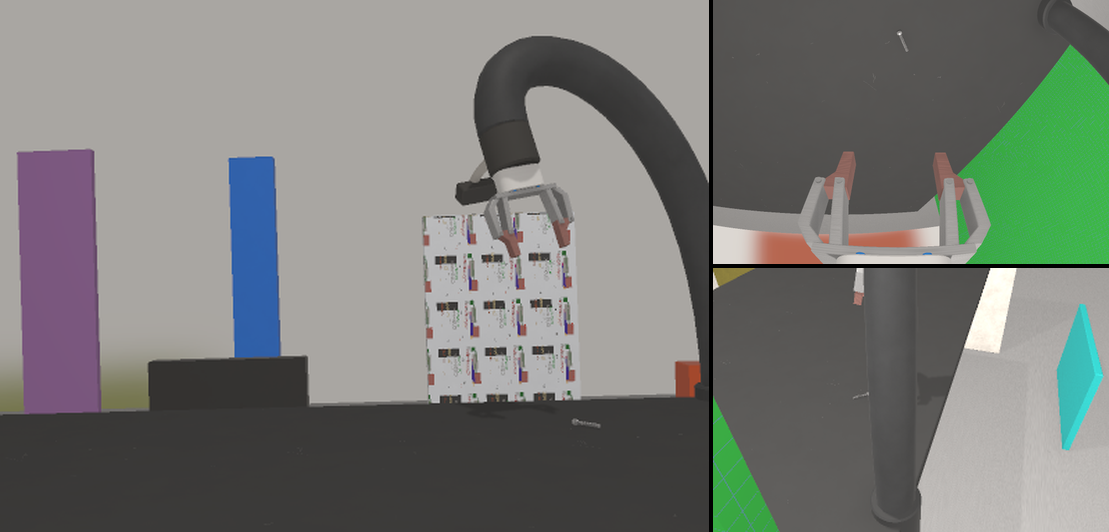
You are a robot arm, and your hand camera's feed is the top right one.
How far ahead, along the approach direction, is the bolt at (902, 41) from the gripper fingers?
About 22.4 cm, forward only.
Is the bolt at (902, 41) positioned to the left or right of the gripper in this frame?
Right!
